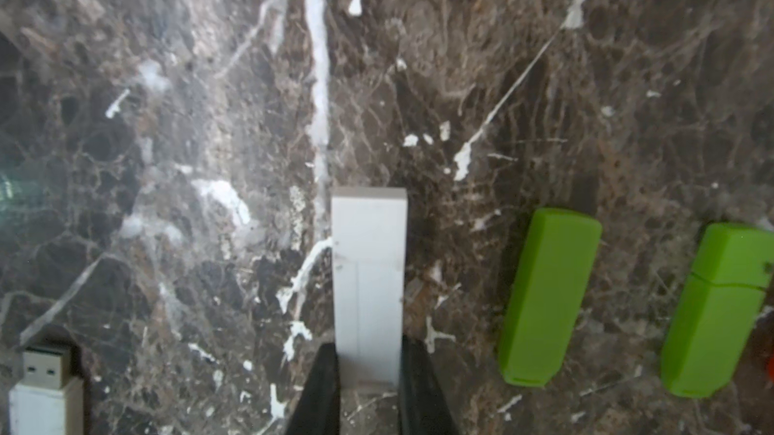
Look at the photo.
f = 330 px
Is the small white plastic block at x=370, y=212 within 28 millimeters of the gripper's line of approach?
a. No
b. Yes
a. No
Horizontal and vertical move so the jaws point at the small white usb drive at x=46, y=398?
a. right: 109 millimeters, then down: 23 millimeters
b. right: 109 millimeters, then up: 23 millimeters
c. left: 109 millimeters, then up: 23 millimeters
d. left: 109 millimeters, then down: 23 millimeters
d. left: 109 millimeters, then down: 23 millimeters
